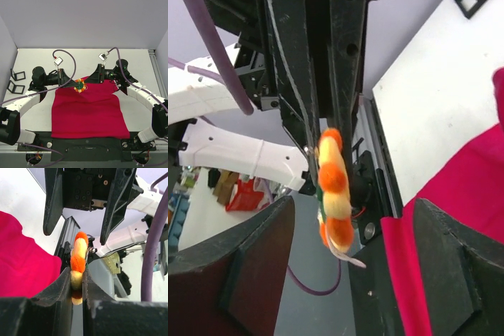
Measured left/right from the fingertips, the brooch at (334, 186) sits 0.9 cm to the left.
